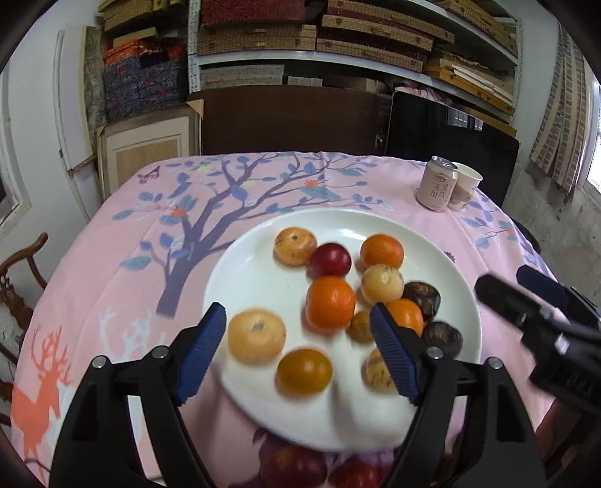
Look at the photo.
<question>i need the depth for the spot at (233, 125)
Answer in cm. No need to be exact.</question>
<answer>91 cm</answer>
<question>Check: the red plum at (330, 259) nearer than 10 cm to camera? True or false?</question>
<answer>False</answer>
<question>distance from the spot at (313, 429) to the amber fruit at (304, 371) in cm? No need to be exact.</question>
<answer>4 cm</answer>
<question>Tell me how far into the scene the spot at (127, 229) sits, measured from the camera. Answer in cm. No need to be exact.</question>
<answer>28 cm</answer>
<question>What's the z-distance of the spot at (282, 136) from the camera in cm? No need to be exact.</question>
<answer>97 cm</answer>
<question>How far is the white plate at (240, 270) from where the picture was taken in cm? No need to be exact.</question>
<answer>22 cm</answer>
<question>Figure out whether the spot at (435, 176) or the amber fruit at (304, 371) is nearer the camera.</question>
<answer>The amber fruit at (304, 371)</answer>
